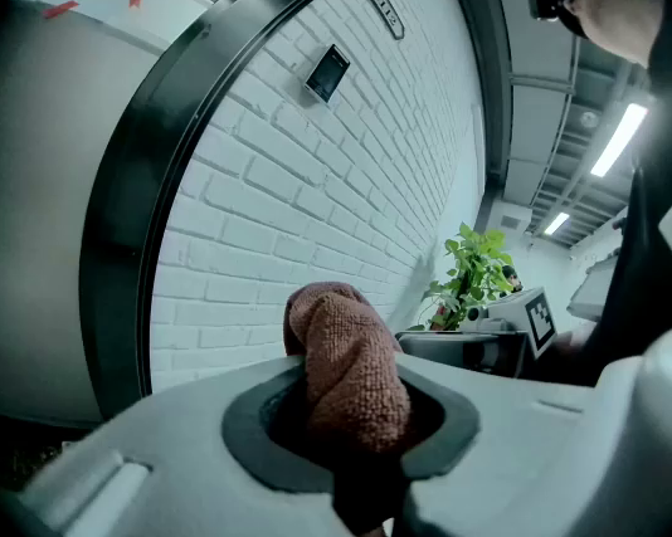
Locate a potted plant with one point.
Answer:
(473, 277)

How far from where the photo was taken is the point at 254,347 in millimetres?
480

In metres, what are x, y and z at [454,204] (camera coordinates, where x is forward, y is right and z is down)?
(1.409, 1.023, -0.556)

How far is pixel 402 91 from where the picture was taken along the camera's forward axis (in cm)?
51.0

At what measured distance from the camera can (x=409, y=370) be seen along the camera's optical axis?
2.79 inches

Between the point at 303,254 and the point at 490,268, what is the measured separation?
4.333 ft

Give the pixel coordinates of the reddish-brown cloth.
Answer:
(347, 365)

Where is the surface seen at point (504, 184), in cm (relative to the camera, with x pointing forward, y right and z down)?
(236.3, 284.0, -143.7)

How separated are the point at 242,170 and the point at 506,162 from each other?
3490 mm

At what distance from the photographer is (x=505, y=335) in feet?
0.42

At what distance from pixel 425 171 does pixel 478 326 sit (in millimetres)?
917

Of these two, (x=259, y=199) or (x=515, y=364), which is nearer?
(x=515, y=364)

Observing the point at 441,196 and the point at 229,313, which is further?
the point at 441,196

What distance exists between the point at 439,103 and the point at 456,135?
393 millimetres

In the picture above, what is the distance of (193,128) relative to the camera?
8.31 inches

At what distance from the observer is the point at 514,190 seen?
2243mm

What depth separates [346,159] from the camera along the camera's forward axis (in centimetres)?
47.9

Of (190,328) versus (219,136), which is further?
(190,328)

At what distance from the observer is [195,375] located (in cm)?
37.3
